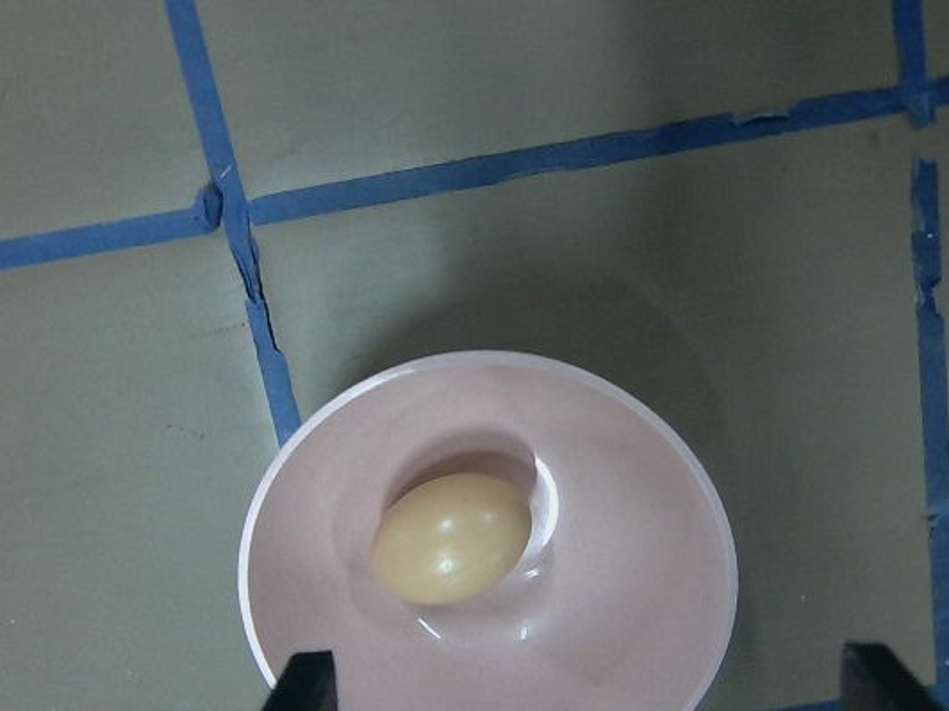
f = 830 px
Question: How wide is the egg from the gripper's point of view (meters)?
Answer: Somewhere near 0.052m.

